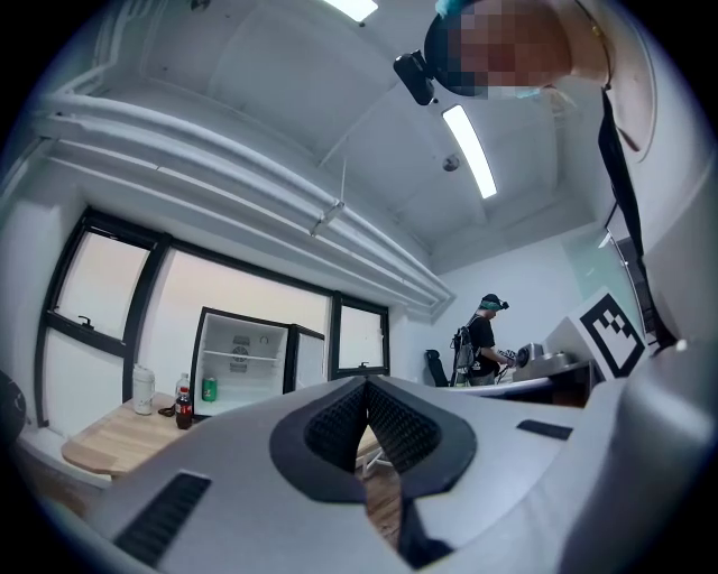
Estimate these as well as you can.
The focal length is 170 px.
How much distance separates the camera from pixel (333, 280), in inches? About 64.4 inches
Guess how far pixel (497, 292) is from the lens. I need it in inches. About 84.4 inches
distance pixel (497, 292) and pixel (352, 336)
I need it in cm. About 222.2 centimeters
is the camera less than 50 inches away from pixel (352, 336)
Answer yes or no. No
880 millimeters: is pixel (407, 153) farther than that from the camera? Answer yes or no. Yes
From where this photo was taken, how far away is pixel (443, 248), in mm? About 3037 millimeters
